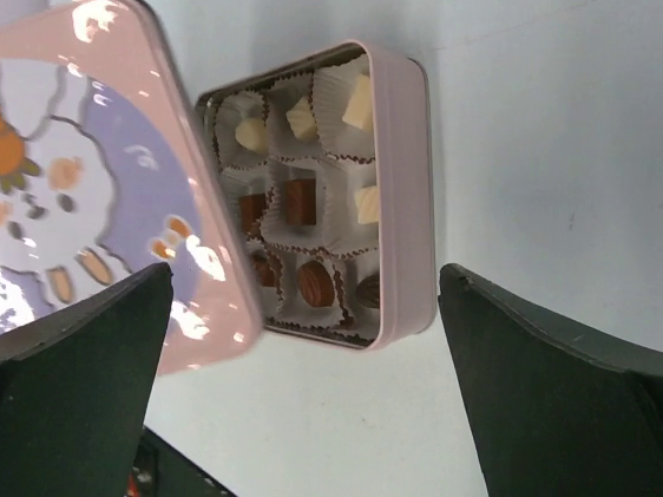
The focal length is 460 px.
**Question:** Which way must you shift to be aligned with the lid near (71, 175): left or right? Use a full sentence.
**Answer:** From the hand's current position, the lid near (71, 175) is to the left.

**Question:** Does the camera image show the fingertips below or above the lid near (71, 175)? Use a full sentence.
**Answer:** In the camera image, the fingertips are below the lid near (71, 175).

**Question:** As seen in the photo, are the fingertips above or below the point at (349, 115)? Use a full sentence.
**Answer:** The fingertips appear below the point at (349, 115) in the photo.

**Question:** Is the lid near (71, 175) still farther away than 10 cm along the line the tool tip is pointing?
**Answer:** No.

